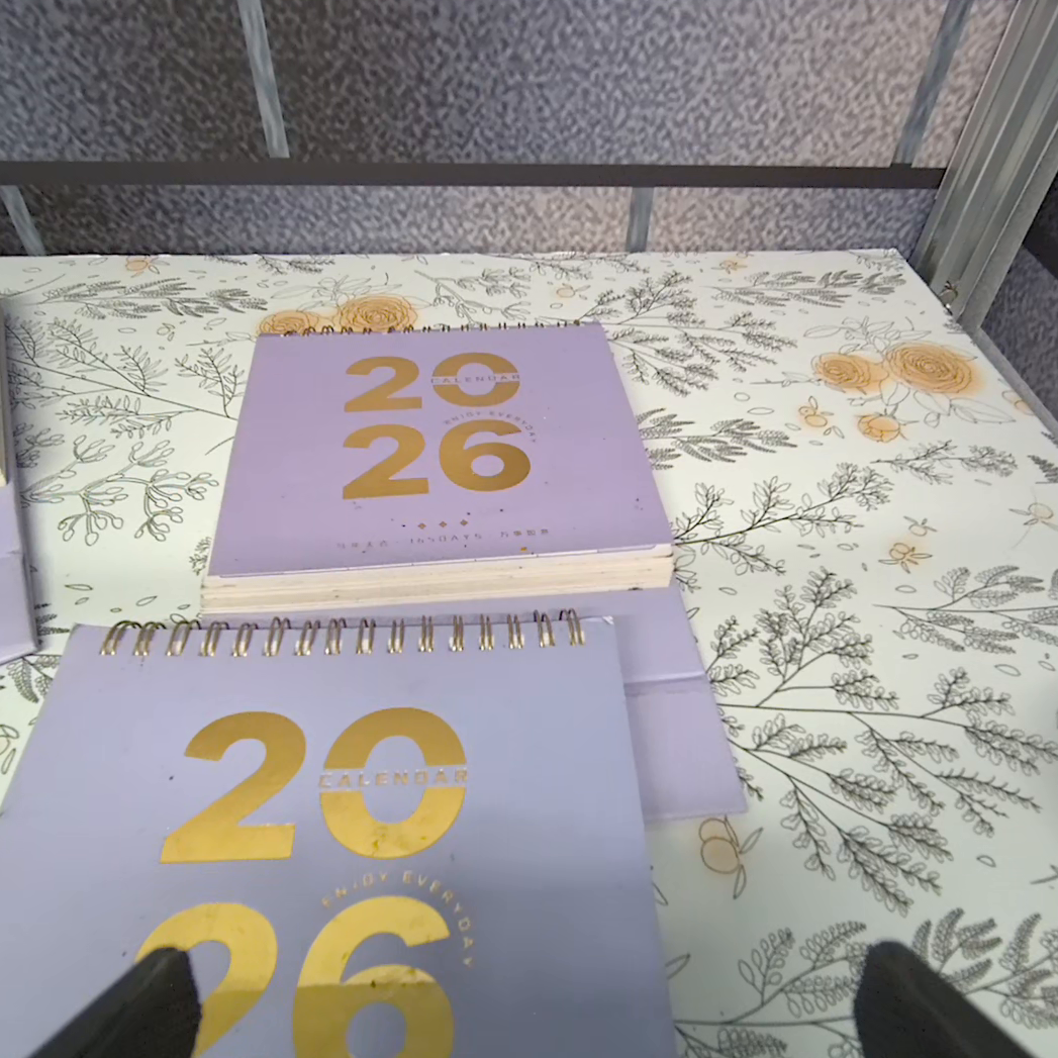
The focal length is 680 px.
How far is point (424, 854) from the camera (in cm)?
15.4
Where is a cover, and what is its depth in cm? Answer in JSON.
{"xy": [418, 446], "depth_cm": 24.9}
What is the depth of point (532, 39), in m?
0.359
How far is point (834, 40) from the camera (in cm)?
36.6
